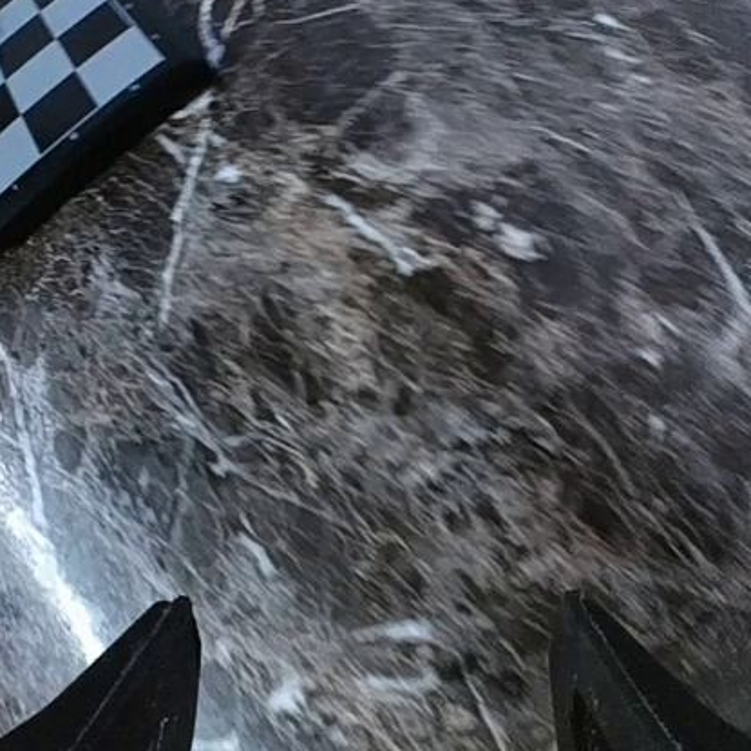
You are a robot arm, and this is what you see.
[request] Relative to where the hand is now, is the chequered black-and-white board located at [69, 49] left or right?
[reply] Left.
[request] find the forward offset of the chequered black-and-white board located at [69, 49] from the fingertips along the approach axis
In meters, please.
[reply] 0.210m.
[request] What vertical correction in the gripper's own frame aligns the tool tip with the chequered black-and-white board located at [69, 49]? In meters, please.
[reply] 0.095m up.
